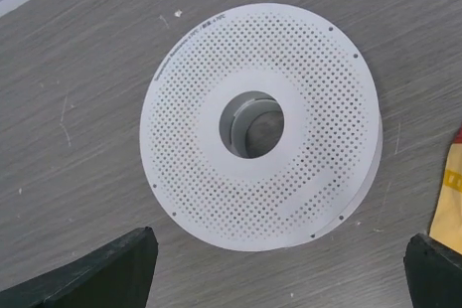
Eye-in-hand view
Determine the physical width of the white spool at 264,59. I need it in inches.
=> 7.8 in.
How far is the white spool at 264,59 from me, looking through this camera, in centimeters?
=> 34.2 cm.
